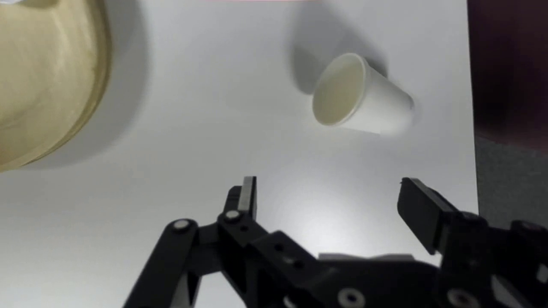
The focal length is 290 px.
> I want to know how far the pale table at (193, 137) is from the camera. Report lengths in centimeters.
34
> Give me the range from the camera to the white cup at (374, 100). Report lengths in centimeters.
29
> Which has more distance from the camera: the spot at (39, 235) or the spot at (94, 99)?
spot at (39, 235)
